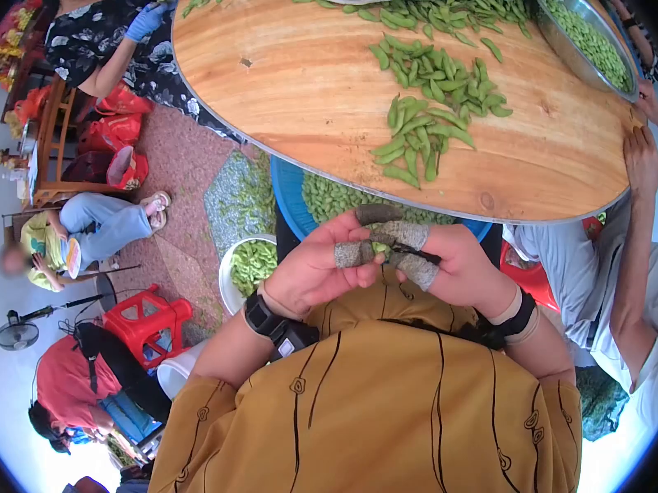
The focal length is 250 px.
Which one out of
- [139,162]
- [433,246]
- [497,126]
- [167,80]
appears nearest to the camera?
[433,246]

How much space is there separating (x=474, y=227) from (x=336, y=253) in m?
0.304

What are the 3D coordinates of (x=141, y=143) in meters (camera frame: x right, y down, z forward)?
(-1.290, -0.704, 1.287)

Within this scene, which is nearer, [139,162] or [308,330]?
[308,330]

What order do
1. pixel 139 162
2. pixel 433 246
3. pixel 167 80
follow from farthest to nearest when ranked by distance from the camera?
pixel 139 162 > pixel 167 80 > pixel 433 246

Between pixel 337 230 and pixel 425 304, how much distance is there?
0.469 feet

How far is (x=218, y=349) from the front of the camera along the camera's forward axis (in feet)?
0.908

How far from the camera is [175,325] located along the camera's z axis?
1152mm

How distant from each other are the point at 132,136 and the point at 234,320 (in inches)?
66.32

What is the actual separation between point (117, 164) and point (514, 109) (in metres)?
1.790

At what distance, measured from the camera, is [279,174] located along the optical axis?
44.3 centimetres

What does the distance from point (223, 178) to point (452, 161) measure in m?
1.150

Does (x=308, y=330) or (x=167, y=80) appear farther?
(x=167, y=80)

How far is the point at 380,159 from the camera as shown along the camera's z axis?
262 millimetres

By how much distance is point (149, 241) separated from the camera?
133.8 centimetres

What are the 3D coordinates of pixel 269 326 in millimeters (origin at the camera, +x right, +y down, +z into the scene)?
(-66, 91, 271)

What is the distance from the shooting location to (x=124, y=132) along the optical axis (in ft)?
3.706

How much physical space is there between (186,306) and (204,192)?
66.4 cm

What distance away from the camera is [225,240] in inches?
46.92

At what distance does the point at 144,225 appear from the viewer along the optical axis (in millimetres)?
1146

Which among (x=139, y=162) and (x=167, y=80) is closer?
(x=167, y=80)

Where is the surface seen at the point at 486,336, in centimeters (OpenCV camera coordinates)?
(17.0, 9.8, 22.1)

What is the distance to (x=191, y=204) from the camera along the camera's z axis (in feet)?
4.032
